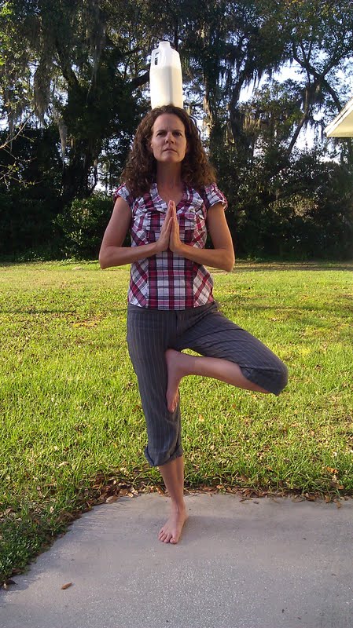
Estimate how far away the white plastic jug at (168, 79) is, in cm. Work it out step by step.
Opposite edges: (164, 41), (166, 105)
Physical span ≈ 26.6 cm
Span in the image = √((166 − 164)² + (105 − 41)²) = 64 px
Focal length ≈ 570 px
Depth = focal length × physical span ÷ span in the image = 570 × 26.6 ÷ 64 = 236.9 cm
